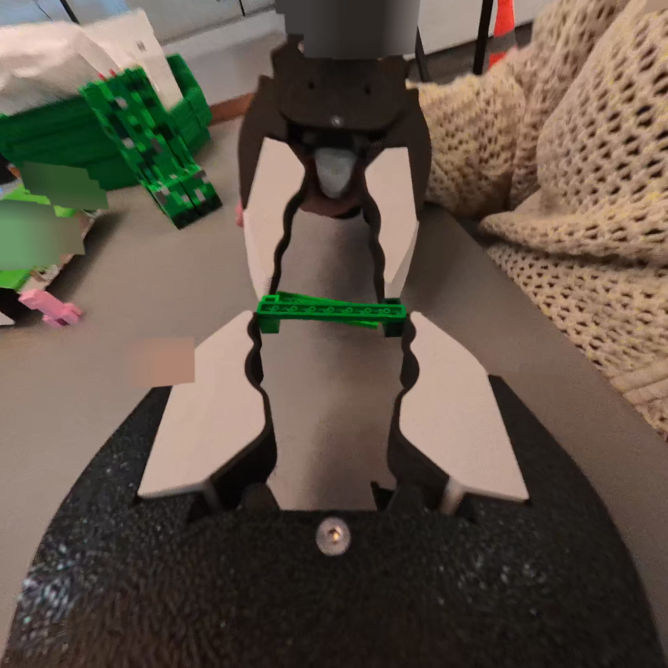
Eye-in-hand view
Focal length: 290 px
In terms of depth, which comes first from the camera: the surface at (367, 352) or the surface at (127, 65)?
the surface at (367, 352)
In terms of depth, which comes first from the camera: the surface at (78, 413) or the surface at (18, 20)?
the surface at (78, 413)
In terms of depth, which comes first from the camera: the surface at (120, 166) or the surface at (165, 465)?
the surface at (165, 465)
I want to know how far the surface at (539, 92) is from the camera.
approx. 9.5 in
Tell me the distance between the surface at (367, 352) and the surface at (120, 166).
approx. 22.1 in
